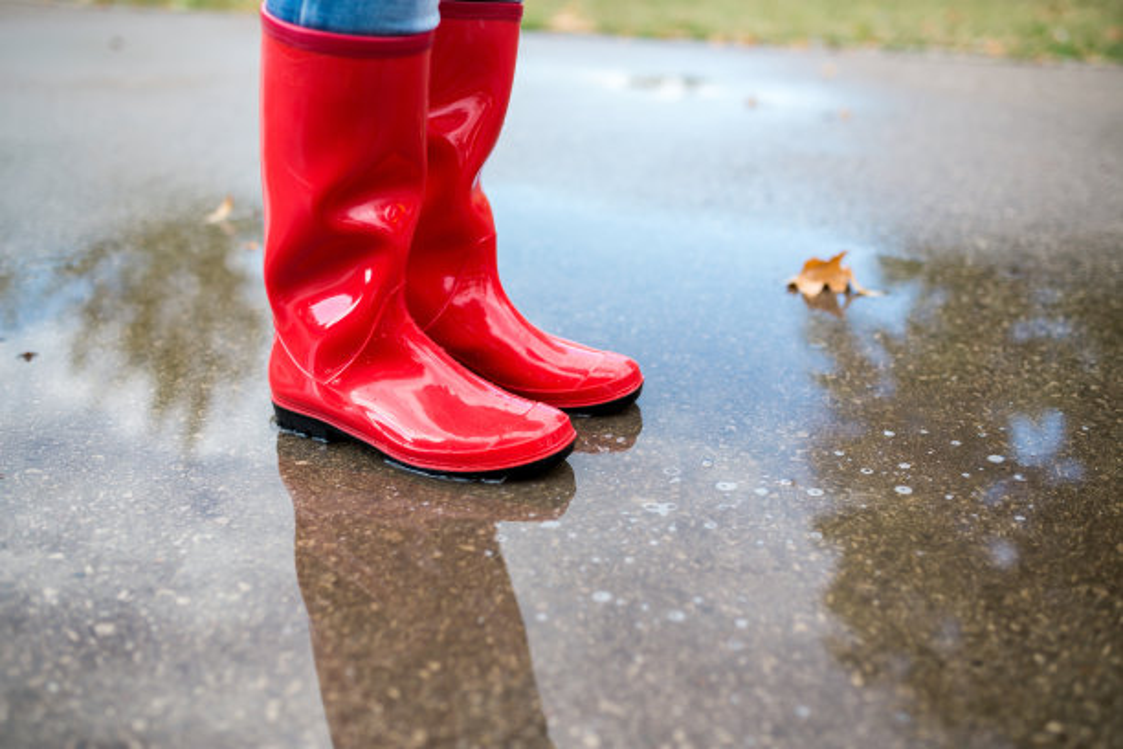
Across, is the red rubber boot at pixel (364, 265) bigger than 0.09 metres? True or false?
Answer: True.
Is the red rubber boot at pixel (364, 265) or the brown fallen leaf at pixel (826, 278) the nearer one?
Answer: The red rubber boot.
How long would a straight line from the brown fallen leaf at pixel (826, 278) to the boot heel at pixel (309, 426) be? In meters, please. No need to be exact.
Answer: 0.7 metres.
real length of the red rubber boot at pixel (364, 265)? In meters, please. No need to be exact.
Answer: 0.4 metres.
